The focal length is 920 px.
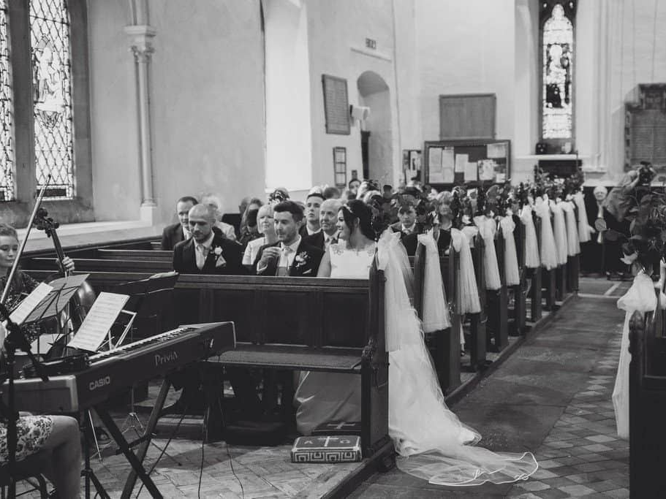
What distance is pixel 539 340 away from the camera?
8.87 m

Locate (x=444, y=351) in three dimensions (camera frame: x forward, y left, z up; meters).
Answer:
(6.37, -0.77, -0.71)

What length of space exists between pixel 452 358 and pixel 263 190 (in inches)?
221

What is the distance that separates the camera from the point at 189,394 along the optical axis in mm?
5739

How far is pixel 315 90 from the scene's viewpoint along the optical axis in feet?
43.1

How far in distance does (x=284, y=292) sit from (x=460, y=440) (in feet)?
4.37

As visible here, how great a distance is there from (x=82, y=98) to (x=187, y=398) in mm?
4748

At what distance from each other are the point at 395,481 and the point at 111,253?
417 centimetres

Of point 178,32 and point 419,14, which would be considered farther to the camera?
point 419,14

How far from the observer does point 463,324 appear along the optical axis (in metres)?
8.66

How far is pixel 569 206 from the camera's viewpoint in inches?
437

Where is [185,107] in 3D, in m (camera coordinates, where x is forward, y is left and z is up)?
(10.14, 1.63, 1.57)

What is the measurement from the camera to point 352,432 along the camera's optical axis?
5255 mm

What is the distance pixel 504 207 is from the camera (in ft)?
28.1

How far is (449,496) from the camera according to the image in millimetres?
4497

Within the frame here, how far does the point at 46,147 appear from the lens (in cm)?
890

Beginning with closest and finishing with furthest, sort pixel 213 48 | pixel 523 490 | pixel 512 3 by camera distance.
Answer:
pixel 523 490 < pixel 213 48 < pixel 512 3

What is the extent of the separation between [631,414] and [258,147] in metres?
8.39

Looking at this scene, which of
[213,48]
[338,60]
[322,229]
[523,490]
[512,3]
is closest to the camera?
[523,490]

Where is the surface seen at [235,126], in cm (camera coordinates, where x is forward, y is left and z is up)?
(1107, 118, 149)

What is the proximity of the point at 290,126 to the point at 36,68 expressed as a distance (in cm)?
498

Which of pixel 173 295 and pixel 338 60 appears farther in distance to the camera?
pixel 338 60

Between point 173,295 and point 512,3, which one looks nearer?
point 173,295
